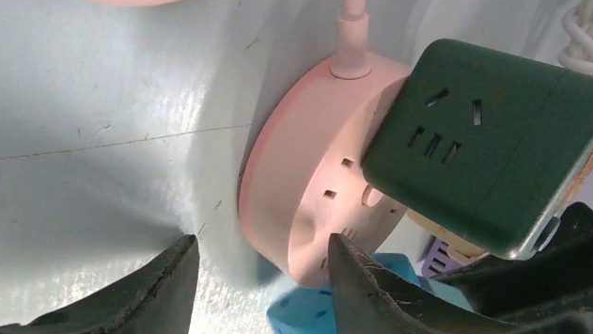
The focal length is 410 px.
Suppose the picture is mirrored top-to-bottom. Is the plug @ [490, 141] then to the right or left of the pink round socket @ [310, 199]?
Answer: Right
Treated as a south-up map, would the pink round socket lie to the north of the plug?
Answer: Yes
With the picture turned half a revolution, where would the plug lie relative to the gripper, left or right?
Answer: Left
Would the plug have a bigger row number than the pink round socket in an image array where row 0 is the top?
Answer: No
